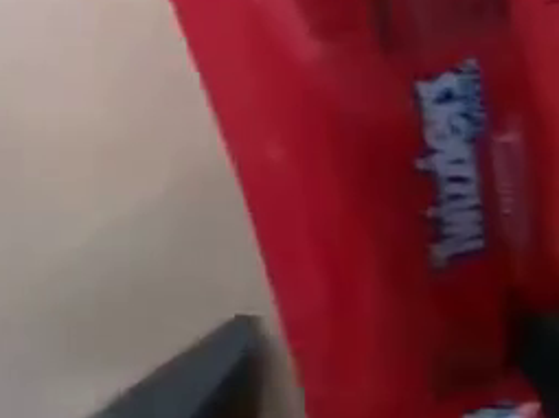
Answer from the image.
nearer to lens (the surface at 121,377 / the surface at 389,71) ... the surface at 389,71
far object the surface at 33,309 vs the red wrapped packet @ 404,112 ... the surface at 33,309
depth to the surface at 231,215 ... 98 mm
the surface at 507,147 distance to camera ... 83 mm
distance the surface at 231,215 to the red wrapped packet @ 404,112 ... 29 mm
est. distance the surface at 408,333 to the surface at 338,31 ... 39 mm
